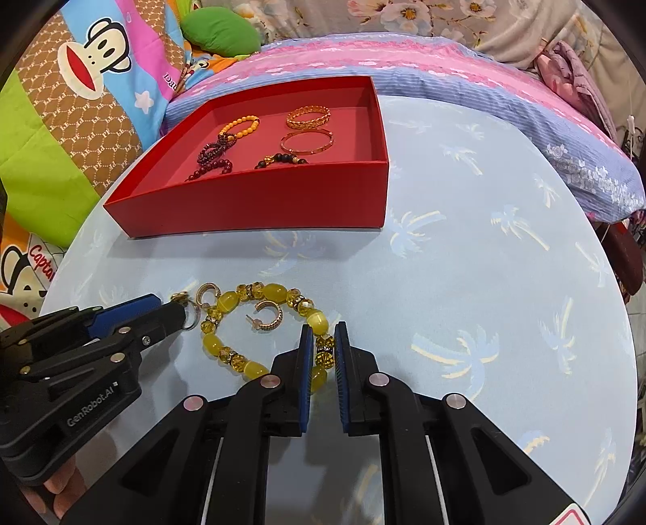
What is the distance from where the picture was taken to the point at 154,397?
0.113 metres

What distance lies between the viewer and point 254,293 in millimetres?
141

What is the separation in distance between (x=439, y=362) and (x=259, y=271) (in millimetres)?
116

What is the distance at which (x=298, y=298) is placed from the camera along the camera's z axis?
13.6 cm

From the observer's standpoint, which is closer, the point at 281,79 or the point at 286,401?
the point at 286,401

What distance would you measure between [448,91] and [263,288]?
42.4 cm

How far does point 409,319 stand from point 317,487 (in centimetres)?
9.7

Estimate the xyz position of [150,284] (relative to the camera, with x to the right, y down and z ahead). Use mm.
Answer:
(-135, 9, 160)

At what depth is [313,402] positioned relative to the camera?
0.354ft

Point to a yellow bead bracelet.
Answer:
[226, 301]

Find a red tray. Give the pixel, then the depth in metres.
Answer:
[258, 198], 0.144 metres

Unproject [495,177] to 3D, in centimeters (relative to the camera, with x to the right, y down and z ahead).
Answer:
(15.8, -8.8, 18.0)

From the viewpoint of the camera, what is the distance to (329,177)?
0.413 ft

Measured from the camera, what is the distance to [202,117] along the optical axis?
0.275 metres

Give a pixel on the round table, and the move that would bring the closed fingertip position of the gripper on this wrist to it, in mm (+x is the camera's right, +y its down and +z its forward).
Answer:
(484, 263), offset (100, -42, 6)

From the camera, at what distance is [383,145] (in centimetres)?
12.7

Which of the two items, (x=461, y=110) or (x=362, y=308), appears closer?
(x=362, y=308)

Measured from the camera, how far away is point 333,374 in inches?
4.50

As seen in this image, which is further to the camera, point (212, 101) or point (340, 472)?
point (212, 101)

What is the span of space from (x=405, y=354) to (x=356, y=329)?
2.8 centimetres
